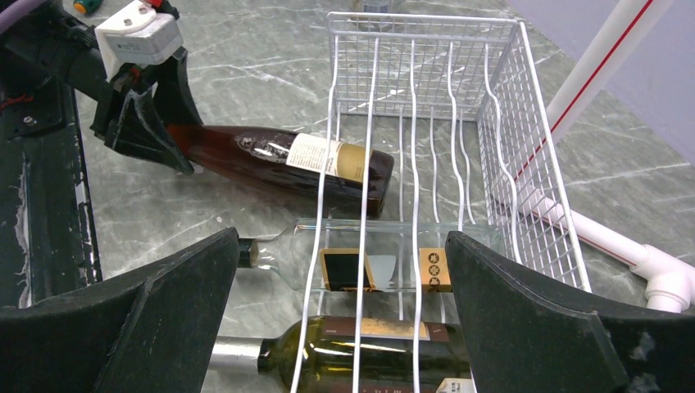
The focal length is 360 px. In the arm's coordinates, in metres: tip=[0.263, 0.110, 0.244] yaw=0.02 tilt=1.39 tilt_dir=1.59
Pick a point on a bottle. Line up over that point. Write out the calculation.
Bottle: at (269, 159)
Spot straight below the gripper: (345, 317)
Offset right in the picture ≈ -0.079 m
Offset up in the picture ≈ 0.154 m
Picture right, in the arm's axes = (cos(yaw), sin(yaw)) = (cos(0.02), sin(0.02)) = (1.000, 0.020)
Picture up, in the arm's axes = (-sin(yaw), cos(yaw)) = (-0.020, 1.000)
Move = offset right * picture right + offset up * picture up = -0.079 * (1.000, 0.020) + 0.154 * (-0.020, 1.000) = (-0.082, 0.152) m
Target = tip + move = (0.263, 0.110) + (-0.082, 0.152) = (0.181, 0.262) m
Length of the move = sqrt((-0.082)^2 + 0.152^2) = 0.173 m
Lined up to begin with (within 0.02 m)? 0.173 >= 0.02, so no
